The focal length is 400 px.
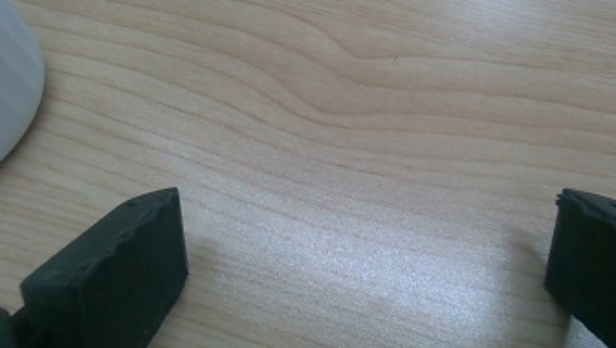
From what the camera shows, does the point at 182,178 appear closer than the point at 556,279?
No

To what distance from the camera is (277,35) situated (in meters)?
0.139

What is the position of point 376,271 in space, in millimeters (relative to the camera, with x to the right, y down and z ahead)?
(17, 25, 98)

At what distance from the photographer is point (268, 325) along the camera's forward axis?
0.094m

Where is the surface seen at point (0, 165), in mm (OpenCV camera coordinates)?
(-88, -2, 119)

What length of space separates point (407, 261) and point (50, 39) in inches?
5.51

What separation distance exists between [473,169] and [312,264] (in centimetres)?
5.3

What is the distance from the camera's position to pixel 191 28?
0.143 meters

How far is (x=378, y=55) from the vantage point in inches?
5.22

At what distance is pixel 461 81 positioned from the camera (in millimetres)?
126

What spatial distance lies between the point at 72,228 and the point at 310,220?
63mm

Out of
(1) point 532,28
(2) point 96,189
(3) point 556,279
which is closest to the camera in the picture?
(3) point 556,279

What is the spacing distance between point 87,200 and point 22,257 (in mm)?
20

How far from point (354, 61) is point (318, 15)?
0.082 ft

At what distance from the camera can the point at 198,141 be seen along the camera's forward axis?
120 mm

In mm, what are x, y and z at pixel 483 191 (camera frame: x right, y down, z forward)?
(48, 5, 107)

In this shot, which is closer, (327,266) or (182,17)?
(327,266)

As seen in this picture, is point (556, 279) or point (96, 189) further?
point (96, 189)

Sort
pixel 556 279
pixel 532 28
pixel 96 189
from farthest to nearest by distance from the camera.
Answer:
pixel 532 28 → pixel 96 189 → pixel 556 279

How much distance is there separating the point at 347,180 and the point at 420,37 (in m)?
0.061

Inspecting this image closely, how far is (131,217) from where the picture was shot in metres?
0.072

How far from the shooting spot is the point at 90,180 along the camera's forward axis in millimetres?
115

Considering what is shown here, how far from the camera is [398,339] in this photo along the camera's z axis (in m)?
0.091
